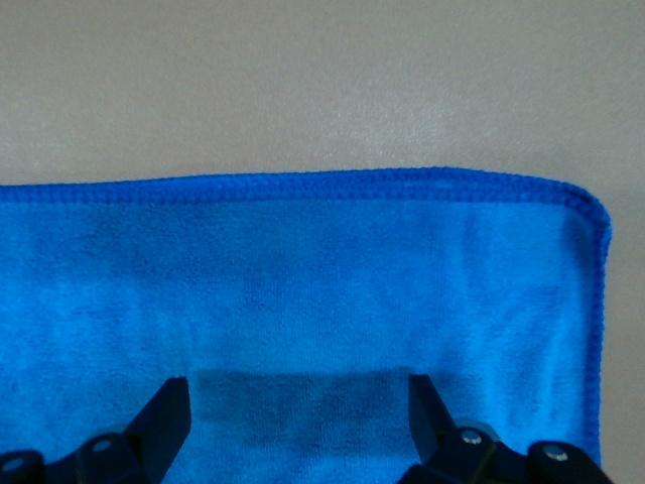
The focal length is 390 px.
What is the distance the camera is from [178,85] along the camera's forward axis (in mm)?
134

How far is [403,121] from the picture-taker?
0.137 m

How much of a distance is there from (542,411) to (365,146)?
0.400 ft

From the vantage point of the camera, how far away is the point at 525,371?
0.483ft

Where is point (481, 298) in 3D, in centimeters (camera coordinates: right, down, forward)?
(5.7, 2.0, 14.3)

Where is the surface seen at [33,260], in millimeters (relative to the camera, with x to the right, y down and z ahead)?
(-107, 6, 141)

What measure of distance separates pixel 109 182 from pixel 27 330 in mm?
65

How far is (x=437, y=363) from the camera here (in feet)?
0.481

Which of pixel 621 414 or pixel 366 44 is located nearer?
pixel 366 44

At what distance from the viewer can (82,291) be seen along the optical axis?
0.143 m

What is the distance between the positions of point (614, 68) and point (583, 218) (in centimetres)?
5.3

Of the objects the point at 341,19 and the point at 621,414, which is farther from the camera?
the point at 621,414

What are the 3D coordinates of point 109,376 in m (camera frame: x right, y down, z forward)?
(-0.082, 0.051, 0.148)

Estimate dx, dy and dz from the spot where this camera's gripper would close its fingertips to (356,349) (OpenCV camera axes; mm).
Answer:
(22, -20, -18)

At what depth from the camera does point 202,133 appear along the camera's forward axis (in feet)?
0.448

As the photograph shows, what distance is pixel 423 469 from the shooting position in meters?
0.087

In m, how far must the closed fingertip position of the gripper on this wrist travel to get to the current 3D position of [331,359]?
0.027

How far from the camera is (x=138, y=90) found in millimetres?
134

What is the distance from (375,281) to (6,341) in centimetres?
14.1

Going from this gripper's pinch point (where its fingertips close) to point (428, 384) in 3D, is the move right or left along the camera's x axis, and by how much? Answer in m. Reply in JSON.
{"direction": "right", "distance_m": 0.048}

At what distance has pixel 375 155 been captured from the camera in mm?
139

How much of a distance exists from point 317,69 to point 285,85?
0.012 meters

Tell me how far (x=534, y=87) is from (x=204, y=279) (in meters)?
0.136
